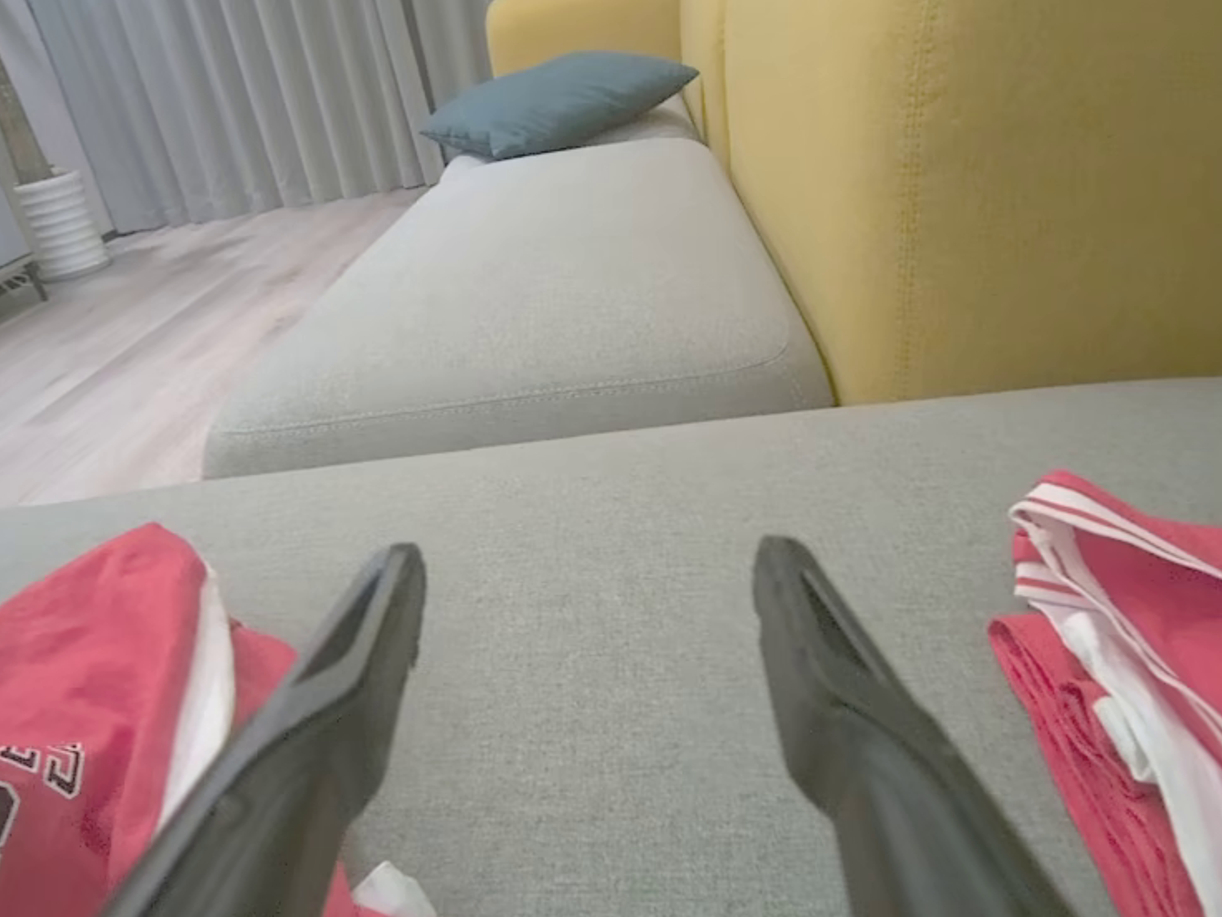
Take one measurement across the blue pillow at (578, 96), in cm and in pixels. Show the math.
Physical size ~ 53.2 cm
Edges: (442, 144), (677, 62)
Size in pixels = sqrt((677 - 442)**2 + (144 - 62)**2) = 249 px
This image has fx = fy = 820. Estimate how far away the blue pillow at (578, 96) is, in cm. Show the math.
Distance = focal length * physical size / size in pixels = 820 * 53.2 / 249 = 175.2 cm
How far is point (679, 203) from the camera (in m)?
1.06
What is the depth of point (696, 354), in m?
0.67
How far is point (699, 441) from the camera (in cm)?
46.8
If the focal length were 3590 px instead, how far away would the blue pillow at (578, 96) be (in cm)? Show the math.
Distance = focal length * physical size / size in pixels = 3590 * 53.2 / 249 = 767.0 cm
